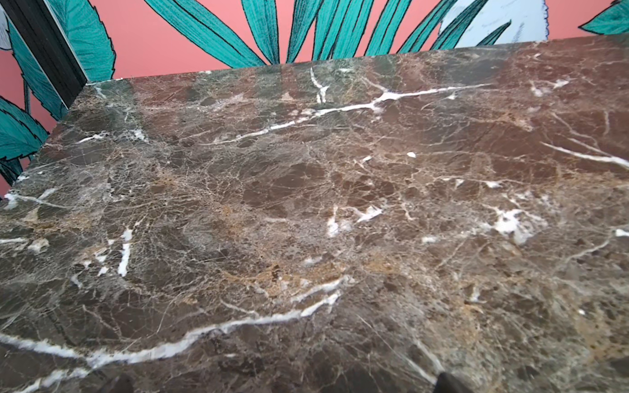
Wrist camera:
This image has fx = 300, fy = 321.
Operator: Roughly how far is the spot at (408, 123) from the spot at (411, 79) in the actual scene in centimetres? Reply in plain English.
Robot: Estimated: 8 centimeters.
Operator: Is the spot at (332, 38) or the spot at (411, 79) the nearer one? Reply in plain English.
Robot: I'd say the spot at (411, 79).
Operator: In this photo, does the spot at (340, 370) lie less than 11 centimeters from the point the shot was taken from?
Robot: no
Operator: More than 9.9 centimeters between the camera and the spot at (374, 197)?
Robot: yes
